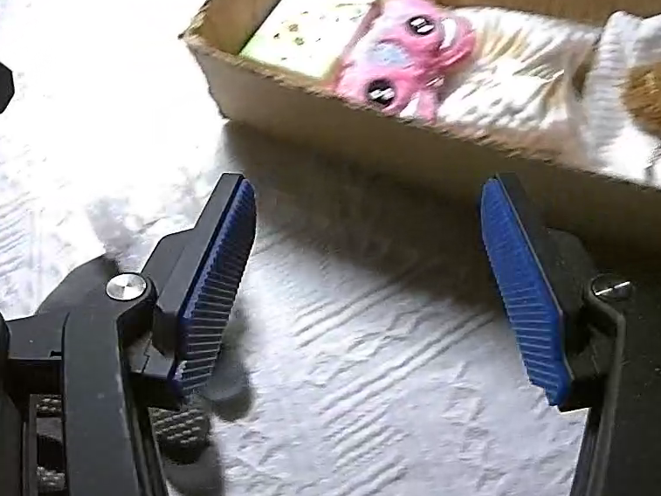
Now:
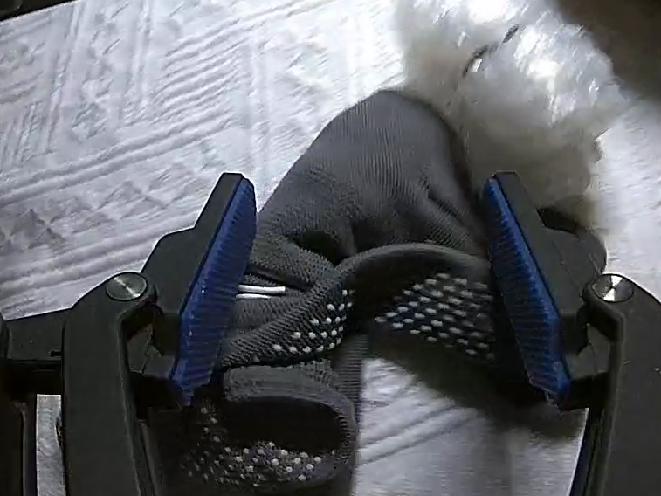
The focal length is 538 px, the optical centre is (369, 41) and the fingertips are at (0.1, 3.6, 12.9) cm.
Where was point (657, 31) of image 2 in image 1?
[325, 190]
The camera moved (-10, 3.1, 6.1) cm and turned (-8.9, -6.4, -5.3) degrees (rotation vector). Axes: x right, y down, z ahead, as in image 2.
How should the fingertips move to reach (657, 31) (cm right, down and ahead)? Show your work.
Match in image 1: (325, 190)
Lens distortion: too large to triangulate
Depth by eye ≈ 17.2 cm
Right of the camera ≈ 10.2 cm
Down from the camera ≈ -0.4 cm
Offset = (right, down, depth) - fingertips = (10.2, -0.4, 17.2) - (0.1, 3.6, 12.9) = (10.1, -4.0, 4.3) cm
If I closed now, would that point be between the fingertips? no
